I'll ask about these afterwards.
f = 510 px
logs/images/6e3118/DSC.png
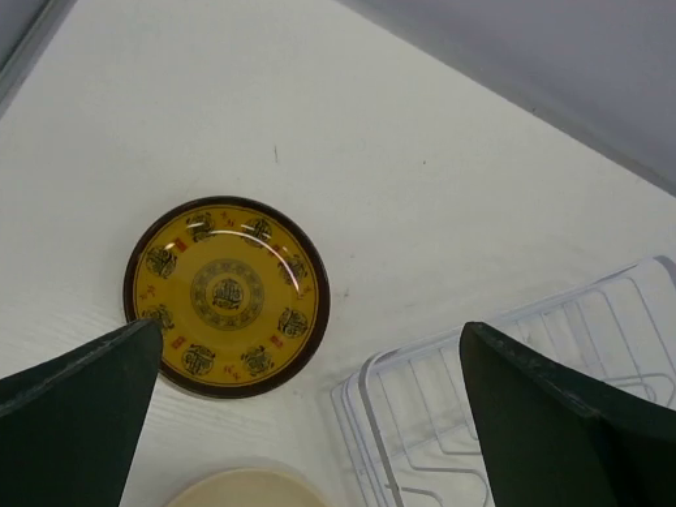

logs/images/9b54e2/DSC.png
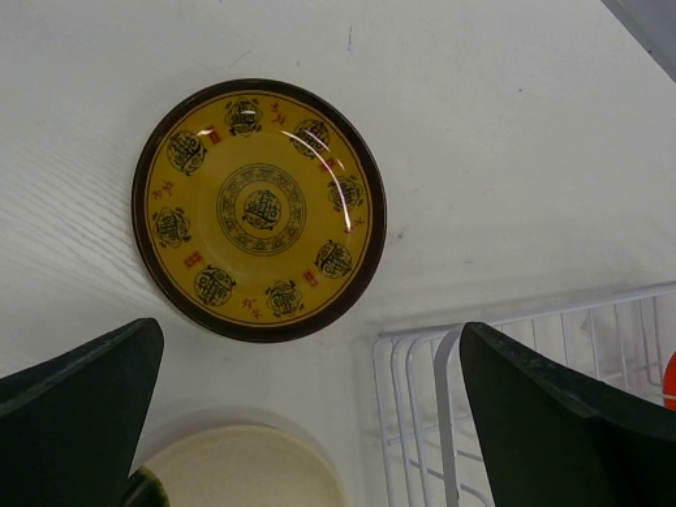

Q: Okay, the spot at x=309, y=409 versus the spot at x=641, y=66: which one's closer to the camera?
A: spot at x=309, y=409
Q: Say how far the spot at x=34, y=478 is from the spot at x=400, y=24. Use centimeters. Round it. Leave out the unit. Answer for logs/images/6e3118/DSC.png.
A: 55
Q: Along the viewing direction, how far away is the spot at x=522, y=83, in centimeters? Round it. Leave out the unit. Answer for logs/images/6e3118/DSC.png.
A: 58
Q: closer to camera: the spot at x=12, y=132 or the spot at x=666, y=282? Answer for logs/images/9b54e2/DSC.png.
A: spot at x=12, y=132
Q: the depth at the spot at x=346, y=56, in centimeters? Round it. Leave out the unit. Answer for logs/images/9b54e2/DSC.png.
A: 34
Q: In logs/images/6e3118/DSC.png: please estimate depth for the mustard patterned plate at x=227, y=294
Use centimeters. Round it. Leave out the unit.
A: 38
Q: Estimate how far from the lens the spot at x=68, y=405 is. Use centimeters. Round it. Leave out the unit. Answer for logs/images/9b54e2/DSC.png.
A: 10
